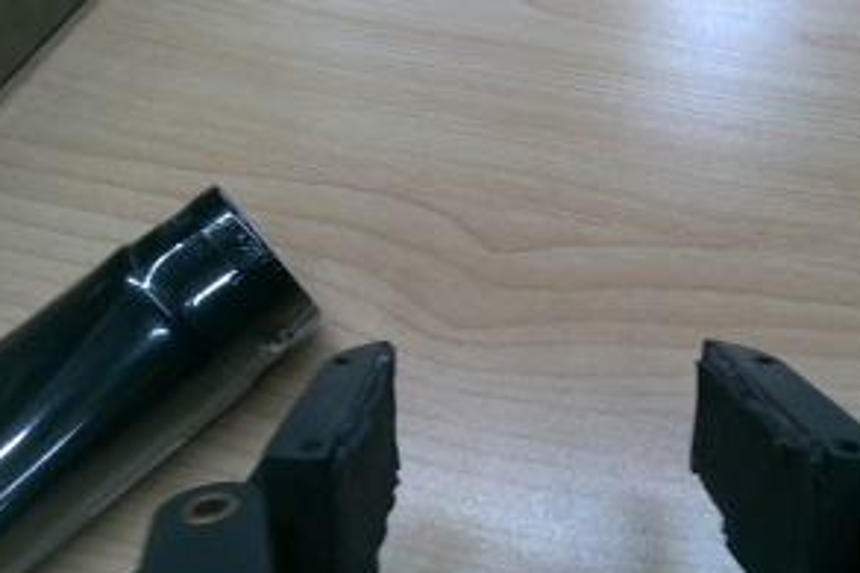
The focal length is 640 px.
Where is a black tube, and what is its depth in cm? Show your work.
Location: (24, 442)
Endpoints: (0, 340), (119, 489)
Size in pixels = sqrt((119 - 0)^2 + (489 - 340)^2) = 191 px
Physical size: about 4.0 cm
Distance from the camera = focal length * physical size / size in pixels = 640 * 4.0 / 191 = 13.4 cm
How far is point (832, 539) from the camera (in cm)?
7.0
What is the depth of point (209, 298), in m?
0.129
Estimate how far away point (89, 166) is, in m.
0.196
